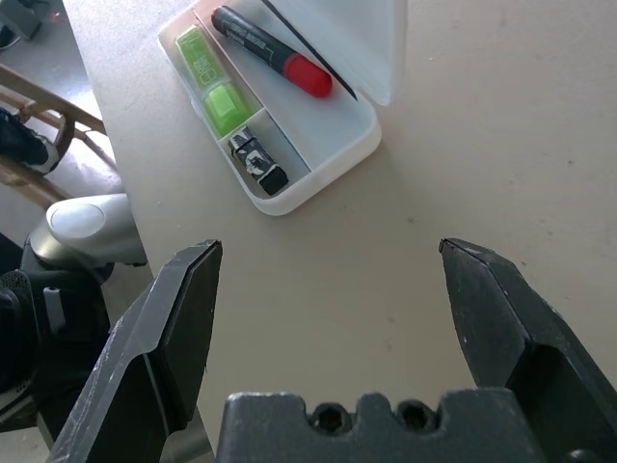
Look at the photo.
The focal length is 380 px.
How much distance separates the camera from the case at x=348, y=145? No need to be exact.
Answer:
Around 191 millimetres.
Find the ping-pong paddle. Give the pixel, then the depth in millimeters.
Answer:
I can't find the ping-pong paddle in this picture.
